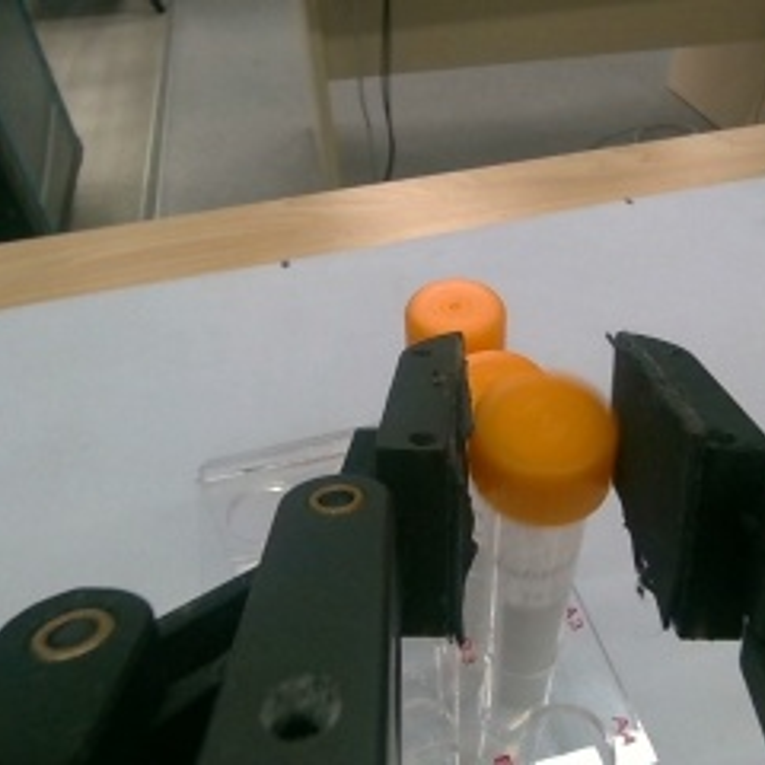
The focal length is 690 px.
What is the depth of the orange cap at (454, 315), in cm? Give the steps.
Actual span ≈ 1.9 cm
Endpoints: (406, 315), (505, 315)
Apparent span = 505 - 406 = 99 px
Distance = focal length · actual span / apparent span = 690 · 1.9 / 99 = 13.2 cm
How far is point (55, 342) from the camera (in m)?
0.315
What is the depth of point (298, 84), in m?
2.289
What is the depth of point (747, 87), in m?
1.744
